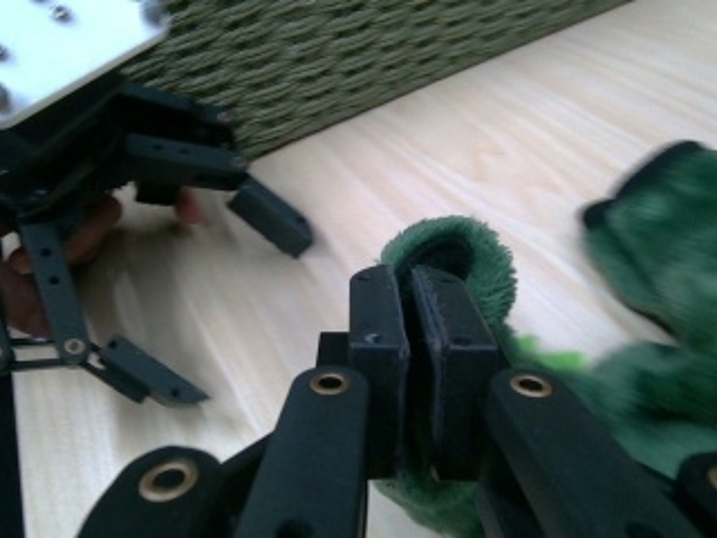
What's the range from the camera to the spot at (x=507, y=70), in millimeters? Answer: Estimated at 308 millimeters.
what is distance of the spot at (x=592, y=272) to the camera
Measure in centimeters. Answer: Somewhere near 20.3 centimeters.
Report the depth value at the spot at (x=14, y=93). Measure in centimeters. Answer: I'd estimate 12.5 centimeters.
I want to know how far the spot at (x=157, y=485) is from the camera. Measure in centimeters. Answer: 5.5 centimeters or so.
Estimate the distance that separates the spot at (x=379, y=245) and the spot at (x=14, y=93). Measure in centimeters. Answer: I get 15.0 centimeters.
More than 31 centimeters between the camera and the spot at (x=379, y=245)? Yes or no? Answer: no
